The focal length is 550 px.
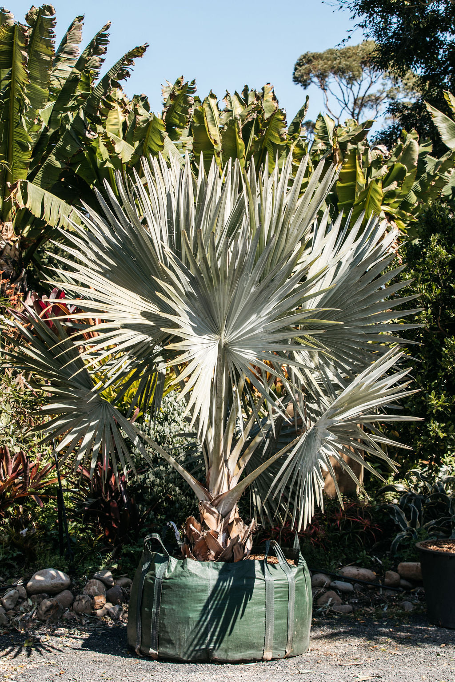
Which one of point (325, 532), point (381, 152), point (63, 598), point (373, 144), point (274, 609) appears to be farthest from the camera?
point (373, 144)

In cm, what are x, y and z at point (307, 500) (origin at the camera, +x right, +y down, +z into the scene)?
(57, 112, 385)

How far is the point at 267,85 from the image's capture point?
979 cm

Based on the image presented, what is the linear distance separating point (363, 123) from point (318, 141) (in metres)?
0.82

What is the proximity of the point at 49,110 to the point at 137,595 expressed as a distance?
842 cm

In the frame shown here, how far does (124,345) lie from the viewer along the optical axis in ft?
12.0

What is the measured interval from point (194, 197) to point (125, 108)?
204 inches

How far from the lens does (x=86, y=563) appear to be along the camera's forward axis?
213 inches

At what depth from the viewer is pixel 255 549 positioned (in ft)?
15.3

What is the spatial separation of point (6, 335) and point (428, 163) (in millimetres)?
8364

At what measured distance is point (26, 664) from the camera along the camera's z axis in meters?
3.88

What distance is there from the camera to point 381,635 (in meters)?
4.51

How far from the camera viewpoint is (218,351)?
3758 mm

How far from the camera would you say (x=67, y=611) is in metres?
4.86

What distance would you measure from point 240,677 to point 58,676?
1.21 metres

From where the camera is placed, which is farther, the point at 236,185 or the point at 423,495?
the point at 423,495

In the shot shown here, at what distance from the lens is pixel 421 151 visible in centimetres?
1026

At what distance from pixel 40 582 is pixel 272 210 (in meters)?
3.85

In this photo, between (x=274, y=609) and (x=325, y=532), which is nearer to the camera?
(x=274, y=609)

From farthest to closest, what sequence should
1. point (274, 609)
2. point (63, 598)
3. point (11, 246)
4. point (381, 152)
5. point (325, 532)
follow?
point (381, 152)
point (11, 246)
point (325, 532)
point (63, 598)
point (274, 609)

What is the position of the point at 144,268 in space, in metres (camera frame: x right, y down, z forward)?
(-0.63, -0.54, 4.10)

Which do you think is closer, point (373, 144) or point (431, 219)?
point (431, 219)

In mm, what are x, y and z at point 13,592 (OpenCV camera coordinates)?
(-1911, 2243, 4863)
